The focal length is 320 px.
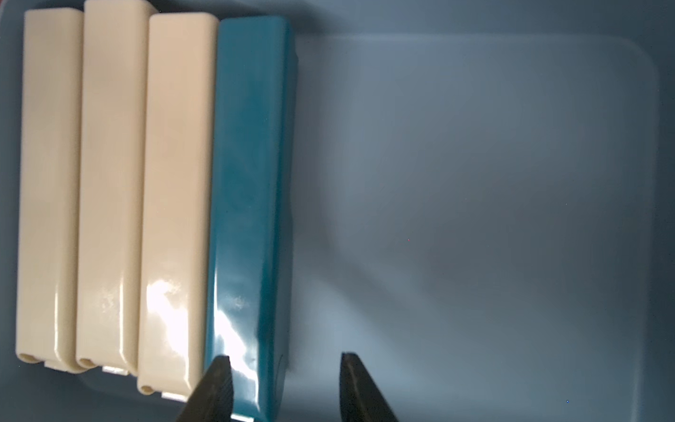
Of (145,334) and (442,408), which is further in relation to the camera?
(442,408)

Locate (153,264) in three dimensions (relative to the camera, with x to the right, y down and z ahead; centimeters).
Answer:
(-7.1, 1.9, 11.4)

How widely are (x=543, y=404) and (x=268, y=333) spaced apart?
0.12 m

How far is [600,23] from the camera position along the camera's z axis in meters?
0.14

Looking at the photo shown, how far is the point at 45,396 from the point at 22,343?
34mm

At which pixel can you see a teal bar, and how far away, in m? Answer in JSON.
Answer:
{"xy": [250, 189], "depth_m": 0.110}

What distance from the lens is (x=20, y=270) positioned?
0.370 ft

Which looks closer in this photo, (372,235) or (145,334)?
(145,334)

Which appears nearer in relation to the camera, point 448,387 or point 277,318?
point 277,318

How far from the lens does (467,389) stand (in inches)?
5.95

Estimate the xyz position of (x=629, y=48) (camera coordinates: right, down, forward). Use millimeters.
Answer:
(115, -61, 142)

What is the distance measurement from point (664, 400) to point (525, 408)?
0.145 ft

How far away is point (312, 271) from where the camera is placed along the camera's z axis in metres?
0.15

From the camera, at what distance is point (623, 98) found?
0.14m

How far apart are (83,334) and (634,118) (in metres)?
0.23

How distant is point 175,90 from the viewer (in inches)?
4.36

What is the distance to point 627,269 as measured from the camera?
5.77 inches

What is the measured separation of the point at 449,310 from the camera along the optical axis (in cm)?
14.9
